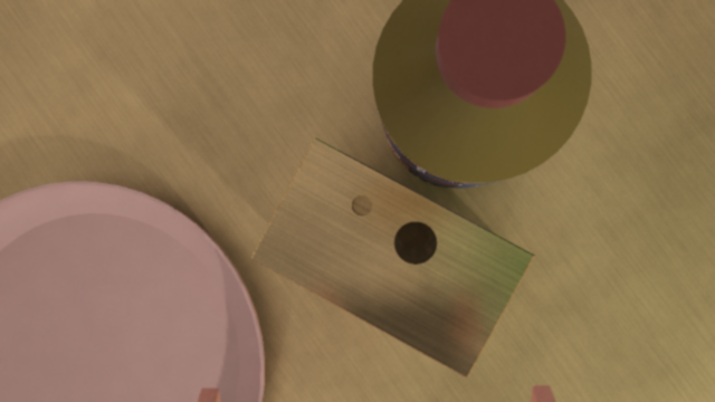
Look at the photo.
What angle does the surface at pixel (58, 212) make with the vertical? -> Approx. 67 deg
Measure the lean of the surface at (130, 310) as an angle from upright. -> Approx. 90 deg
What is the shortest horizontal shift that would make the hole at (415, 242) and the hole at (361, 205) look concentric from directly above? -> Approx. 1 inch
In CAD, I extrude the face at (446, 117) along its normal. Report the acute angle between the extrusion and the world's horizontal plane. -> Approx. 35 deg
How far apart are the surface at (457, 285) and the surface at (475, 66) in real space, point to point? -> Approx. 4 inches
